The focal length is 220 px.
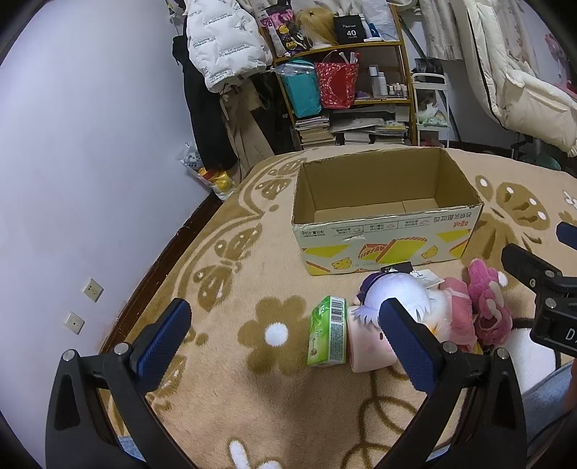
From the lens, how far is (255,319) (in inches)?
11.92

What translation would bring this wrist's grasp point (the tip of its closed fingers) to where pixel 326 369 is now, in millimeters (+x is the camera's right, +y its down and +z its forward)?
(49, 124, 98)

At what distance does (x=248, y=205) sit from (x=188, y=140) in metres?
0.939

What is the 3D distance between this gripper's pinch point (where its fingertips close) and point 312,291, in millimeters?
192

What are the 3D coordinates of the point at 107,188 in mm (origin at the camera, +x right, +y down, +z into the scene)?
(-860, -226, 806)

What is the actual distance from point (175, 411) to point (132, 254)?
100.0 centimetres

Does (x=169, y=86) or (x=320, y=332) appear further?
(x=169, y=86)

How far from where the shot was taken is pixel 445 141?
1054mm

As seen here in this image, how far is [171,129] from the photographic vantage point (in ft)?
3.467

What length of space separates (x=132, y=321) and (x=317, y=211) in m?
1.120

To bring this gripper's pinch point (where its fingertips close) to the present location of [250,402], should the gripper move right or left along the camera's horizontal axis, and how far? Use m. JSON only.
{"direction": "left", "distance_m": 0.042}

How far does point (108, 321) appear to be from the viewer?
80.6 cm

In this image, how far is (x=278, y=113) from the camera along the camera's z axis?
1.192 metres

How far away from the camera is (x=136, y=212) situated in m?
0.969

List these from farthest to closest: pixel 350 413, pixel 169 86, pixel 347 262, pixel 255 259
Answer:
1. pixel 169 86
2. pixel 255 259
3. pixel 347 262
4. pixel 350 413

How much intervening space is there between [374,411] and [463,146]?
163.0cm

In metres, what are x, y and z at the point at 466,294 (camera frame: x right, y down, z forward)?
(0.231, 0.076, 0.206)

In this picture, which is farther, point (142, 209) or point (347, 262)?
point (142, 209)

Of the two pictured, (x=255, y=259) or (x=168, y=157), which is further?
(x=168, y=157)

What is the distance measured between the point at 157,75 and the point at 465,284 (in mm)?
1541

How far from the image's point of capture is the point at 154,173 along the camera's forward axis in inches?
40.44

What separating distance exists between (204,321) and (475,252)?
0.454 meters

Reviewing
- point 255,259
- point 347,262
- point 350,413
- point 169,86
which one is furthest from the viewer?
point 169,86

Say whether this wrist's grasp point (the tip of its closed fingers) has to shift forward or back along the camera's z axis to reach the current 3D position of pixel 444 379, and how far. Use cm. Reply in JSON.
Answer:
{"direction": "back", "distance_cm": 8.5}

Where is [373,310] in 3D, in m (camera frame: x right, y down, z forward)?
(0.080, 0.067, 0.182)

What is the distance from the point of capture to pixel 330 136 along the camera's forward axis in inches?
44.97

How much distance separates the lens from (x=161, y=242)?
1130 mm
